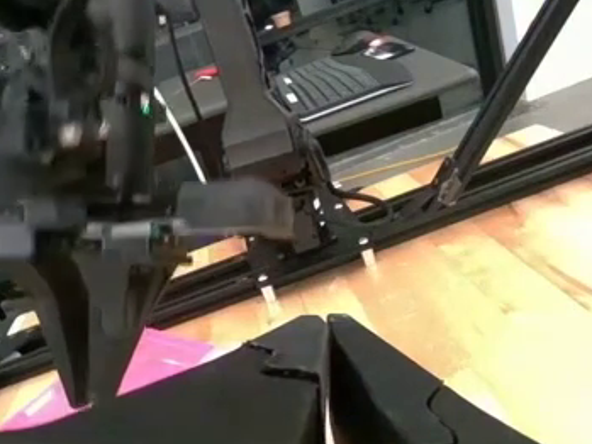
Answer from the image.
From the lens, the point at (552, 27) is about 0.526 meters away.
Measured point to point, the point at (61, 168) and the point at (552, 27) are 0.486 meters apart.
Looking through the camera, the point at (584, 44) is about 3.000 meters away.
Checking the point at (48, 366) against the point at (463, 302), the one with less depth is the point at (463, 302).
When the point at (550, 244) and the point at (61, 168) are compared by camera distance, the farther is the point at (550, 244).
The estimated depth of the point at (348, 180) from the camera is 0.808 meters.
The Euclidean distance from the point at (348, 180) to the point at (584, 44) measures 2.751 meters.
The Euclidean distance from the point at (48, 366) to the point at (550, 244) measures 0.503 meters.
